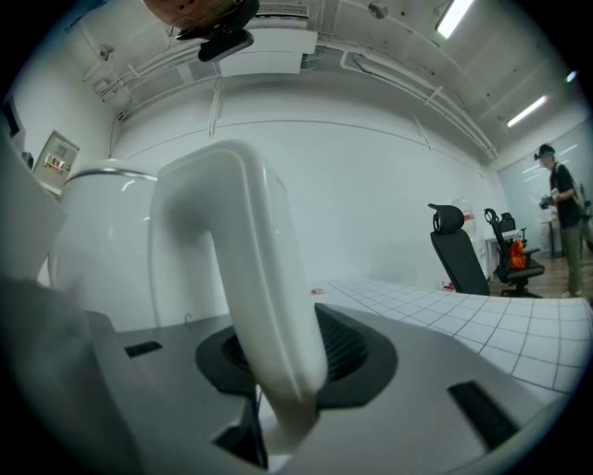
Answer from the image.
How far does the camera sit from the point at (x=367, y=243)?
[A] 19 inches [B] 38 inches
B
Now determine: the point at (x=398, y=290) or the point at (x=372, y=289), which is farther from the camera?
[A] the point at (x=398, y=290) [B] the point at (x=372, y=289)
B
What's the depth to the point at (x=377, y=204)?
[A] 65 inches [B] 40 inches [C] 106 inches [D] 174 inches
B
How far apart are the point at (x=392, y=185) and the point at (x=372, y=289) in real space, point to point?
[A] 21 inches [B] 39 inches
B
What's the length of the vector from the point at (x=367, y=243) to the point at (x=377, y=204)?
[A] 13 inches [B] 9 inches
A
